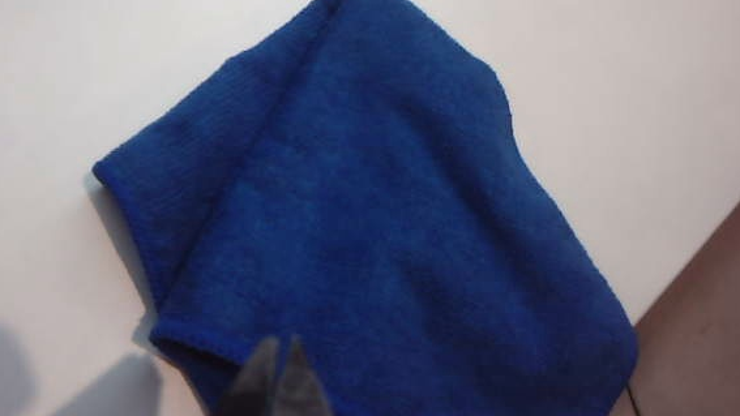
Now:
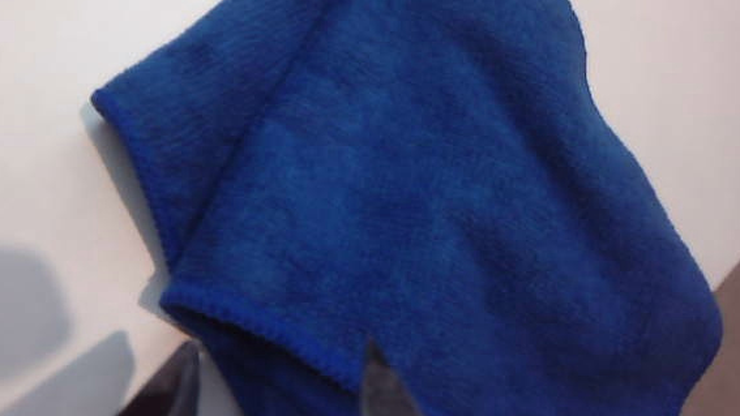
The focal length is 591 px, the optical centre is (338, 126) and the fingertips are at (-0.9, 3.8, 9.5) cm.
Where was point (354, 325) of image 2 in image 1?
[310, 351]
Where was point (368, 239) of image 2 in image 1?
[324, 279]
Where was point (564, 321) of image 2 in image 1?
[493, 345]
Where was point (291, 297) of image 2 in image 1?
[258, 329]
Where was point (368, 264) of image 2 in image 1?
[323, 300]
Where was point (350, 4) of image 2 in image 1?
[307, 83]
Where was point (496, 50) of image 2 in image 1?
[428, 117]
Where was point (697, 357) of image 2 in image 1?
[615, 375]
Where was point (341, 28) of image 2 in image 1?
[299, 102]
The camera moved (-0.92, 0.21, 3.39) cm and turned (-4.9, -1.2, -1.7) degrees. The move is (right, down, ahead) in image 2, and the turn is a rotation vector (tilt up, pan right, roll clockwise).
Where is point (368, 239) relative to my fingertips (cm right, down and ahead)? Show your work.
Match in image 1: (324, 279)
Lens distortion: small
Corrected for the turn = (324, 279) rotated by (4.9, 1.2, 1.7) degrees = (333, 226)
Disparity in x = 333 - 368 = -35 px
Pixels from centre = 333 - 338 = -5 px
Depth = (focal length × move right - pixels from centre × move ahead) / disparity = (591 × (-0.92) - (-5) × 3.39) / (-35) = (-543.72 - (-16.95)) / (-35) = -526.77 / (-35) = 15.1 cm
Right of the camera = (x - centre x) × depth / focal length = (368 - 338) × 15.1 / 591 = 0.8 cm
Down from the camera = (y - centre y) × depth / focal length = (239 - 126) × 15.1 / 591 = 2.9 cm
From the fingertips = (right, down, depth) - fingertips = (0.8, 2.9, 15.1) - (-0.9, 3.8, 9.5) = (1.7, -0.9, 5.6) cm
Would the fingertips close on that exact spot? no
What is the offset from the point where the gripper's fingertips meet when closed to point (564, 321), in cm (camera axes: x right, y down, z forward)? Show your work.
Match in image 1: (493, 345)
Lens distortion: small
Corrected for the turn = (493, 345) rotated by (4.9, 1.2, 1.7) degrees = (496, 295)
Disparity in x = 496 - 564 = -68 px
Pixels from centre = 496 - 338 = 158 px
Depth = (focal length × move right - pixels from centre × move ahead) / disparity = (591 × (-0.92) - 158 × 3.39) / (-68) = (-543.72 - 535.62) / (-68) = -1079.34 / (-68) = 15.9 cm
Right of the camera = (x - centre x) × depth / focal length = (564 - 338) × 15.9 / 591 = 6.1 cm
Down from the camera = (y - centre y) × depth / focal length = (321 - 126) × 15.9 / 591 = 5.2 cm
From the fingertips = (right, down, depth) - fingertips = (6.1, 5.2, 15.9) - (-0.9, 3.8, 9.5) = (7.0, 1.4, 6.4) cm
Would the fingertips close on that exact spot? no
